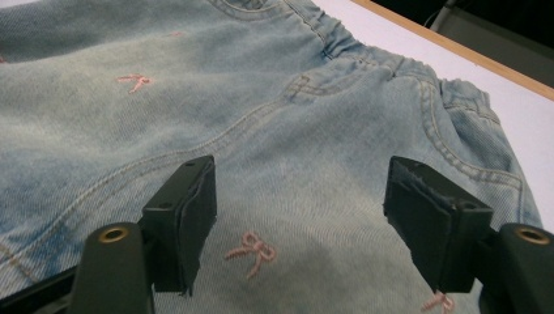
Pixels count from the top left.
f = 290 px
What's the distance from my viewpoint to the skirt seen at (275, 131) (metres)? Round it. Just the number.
0.17
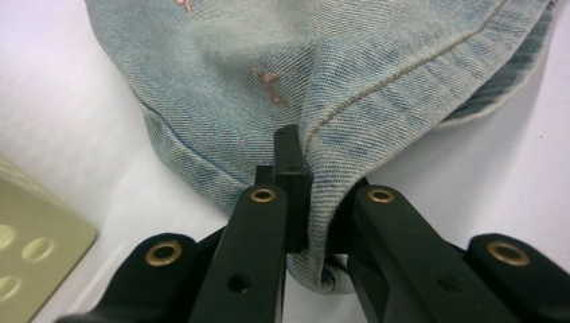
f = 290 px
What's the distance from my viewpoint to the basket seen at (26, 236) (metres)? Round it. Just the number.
0.10
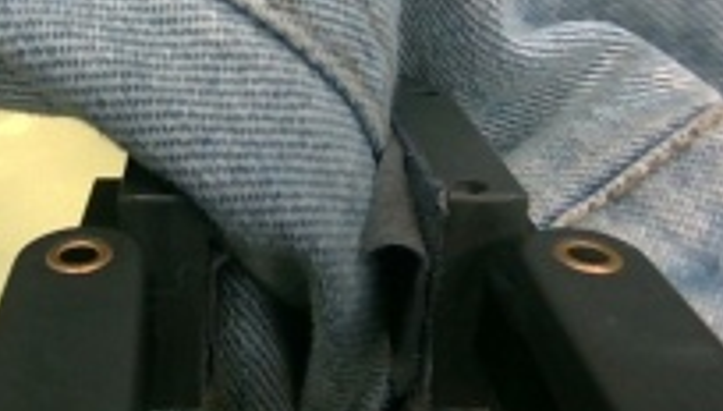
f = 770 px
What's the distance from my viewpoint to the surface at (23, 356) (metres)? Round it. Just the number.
0.06
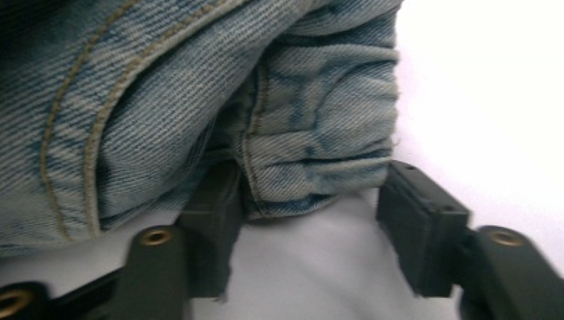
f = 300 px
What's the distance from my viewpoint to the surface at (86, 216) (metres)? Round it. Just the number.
0.08
